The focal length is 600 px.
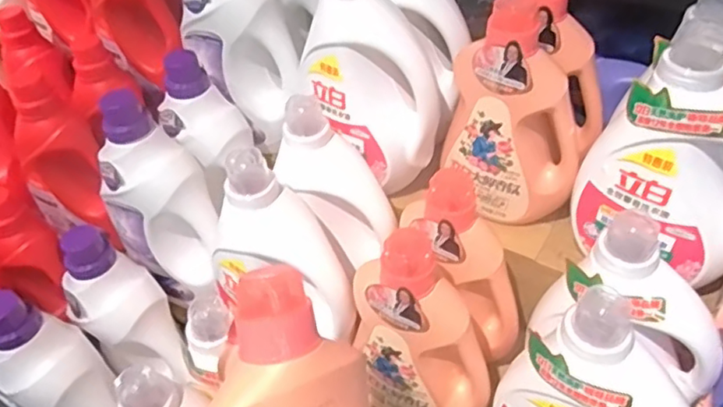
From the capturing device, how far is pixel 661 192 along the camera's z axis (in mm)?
660

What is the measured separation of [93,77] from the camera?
998mm

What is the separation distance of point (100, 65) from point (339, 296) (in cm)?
59.3

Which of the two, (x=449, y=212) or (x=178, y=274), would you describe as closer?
(x=449, y=212)

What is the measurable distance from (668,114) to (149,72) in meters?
0.82

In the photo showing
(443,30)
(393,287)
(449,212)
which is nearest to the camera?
(393,287)

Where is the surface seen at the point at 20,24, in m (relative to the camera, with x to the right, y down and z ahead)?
(-0.611, -0.321, 1.074)

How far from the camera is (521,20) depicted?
685 mm

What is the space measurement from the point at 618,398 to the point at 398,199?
437mm

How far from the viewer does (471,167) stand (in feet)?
2.69

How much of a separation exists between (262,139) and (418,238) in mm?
443

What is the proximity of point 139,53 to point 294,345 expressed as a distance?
77.3 cm

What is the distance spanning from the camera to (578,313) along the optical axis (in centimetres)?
55.0

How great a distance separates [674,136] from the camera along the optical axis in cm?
61.7

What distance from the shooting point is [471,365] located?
27.06 inches

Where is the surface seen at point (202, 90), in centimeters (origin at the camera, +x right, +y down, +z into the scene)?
(-23.2, -16.5, 87.9)

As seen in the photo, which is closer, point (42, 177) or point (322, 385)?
point (322, 385)

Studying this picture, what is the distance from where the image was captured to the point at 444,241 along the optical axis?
71.7 cm

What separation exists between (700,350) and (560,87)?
0.33 m

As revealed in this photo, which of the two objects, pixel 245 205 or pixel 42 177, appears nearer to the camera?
pixel 245 205

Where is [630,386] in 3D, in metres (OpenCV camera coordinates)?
(0.247, 0.167, 0.549)

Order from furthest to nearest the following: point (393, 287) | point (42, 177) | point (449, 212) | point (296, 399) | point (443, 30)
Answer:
point (42, 177) > point (443, 30) > point (449, 212) > point (393, 287) > point (296, 399)

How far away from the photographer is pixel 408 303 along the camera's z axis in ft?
2.09
